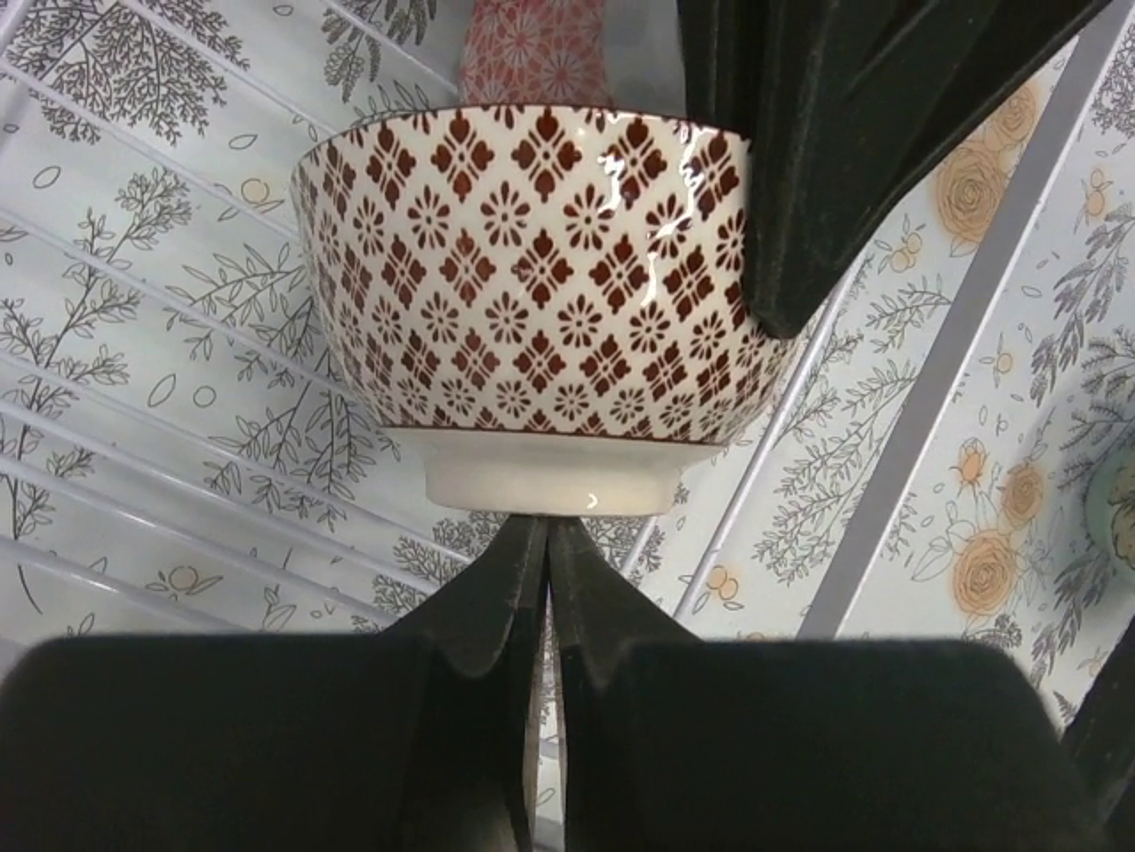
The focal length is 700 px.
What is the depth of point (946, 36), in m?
0.10
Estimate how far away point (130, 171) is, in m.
0.19
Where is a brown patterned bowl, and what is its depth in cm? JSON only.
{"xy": [525, 267], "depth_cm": 10.2}
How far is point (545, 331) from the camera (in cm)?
10.7
